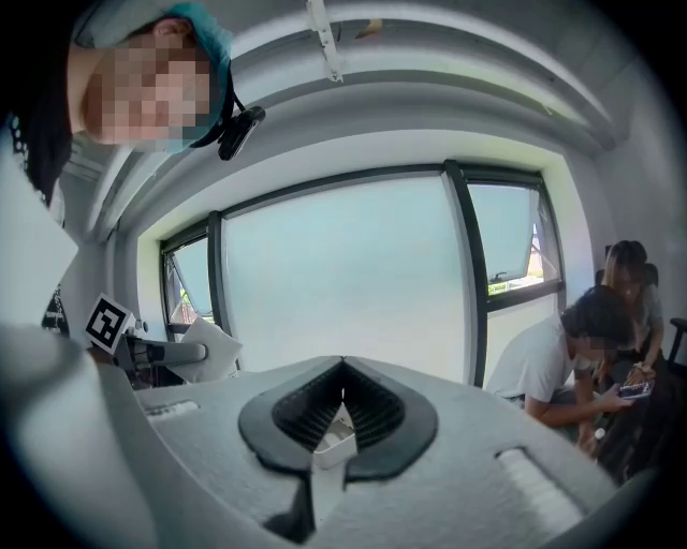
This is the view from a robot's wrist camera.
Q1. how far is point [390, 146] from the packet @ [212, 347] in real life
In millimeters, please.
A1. 1006 mm

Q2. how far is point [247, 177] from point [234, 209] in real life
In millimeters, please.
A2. 372 mm

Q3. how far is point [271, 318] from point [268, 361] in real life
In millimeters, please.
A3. 331 mm

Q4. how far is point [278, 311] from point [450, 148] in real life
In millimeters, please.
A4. 1435 mm

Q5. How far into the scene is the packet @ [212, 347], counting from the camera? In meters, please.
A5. 0.192 m

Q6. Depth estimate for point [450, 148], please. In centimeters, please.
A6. 67.4 cm

